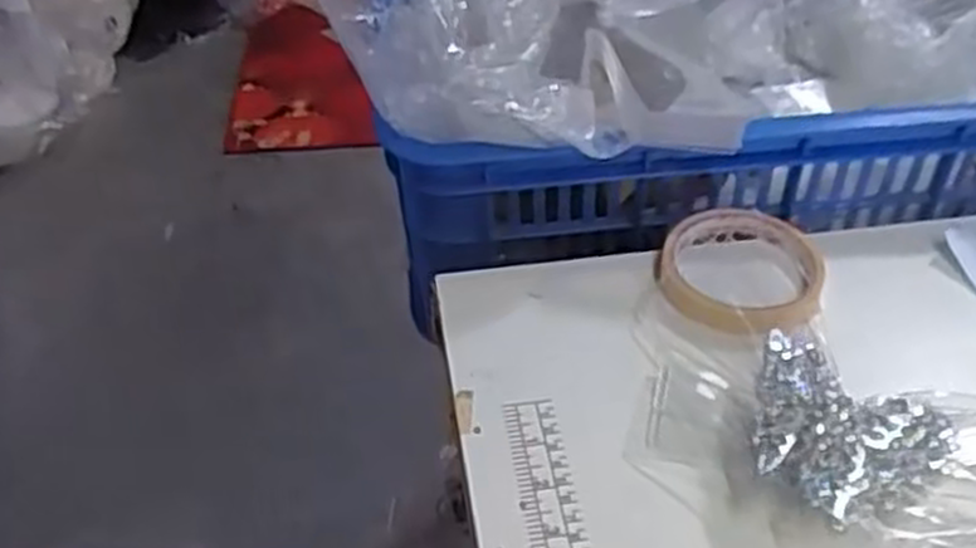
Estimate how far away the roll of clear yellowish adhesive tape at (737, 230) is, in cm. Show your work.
Opposite edges: (656, 271), (826, 271)
Real size ≈ 9.7 cm
Apparent size = 826 − 656 = 170 px
Focal length ≈ 990 px
Depth = focal length × real size / apparent size = 990 × 9.7 / 170 = 56.5 cm
